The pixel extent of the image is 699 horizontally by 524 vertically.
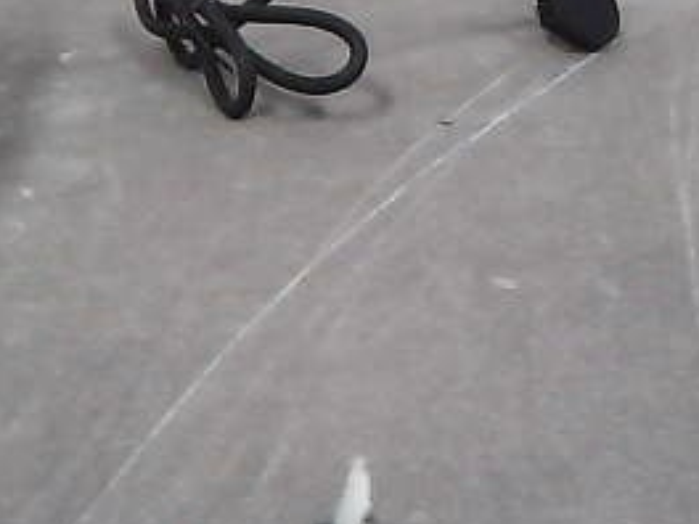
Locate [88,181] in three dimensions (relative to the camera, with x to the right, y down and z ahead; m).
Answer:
(-0.099, -0.030, 0.455)

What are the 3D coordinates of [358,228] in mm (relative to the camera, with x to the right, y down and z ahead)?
(3, -12, 417)

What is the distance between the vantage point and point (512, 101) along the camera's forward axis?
0.502m

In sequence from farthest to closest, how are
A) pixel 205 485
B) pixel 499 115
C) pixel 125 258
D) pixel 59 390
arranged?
pixel 499 115 > pixel 125 258 > pixel 59 390 > pixel 205 485

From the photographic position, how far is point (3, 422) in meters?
0.331

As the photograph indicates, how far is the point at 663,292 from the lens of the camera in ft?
1.229

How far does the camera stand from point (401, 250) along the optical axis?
40.4 cm

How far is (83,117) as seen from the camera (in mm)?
503

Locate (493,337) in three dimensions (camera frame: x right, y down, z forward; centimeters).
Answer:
(4.3, 2.3, 35.7)

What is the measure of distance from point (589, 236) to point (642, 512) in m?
0.133

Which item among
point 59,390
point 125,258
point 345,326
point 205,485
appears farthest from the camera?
point 125,258

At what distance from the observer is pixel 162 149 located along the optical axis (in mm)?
475

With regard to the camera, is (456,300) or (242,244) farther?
(242,244)

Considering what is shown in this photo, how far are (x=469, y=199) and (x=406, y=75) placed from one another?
116 mm

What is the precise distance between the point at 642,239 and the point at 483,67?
0.158m

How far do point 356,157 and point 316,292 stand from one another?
0.097 meters

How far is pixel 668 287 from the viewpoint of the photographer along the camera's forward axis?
1.238ft

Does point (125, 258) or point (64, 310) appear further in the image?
point (125, 258)

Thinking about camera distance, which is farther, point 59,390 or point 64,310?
point 64,310

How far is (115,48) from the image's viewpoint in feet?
1.863

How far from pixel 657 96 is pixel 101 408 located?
0.916 ft

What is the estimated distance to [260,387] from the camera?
1.119ft

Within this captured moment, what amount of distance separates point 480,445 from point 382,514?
0.036 meters
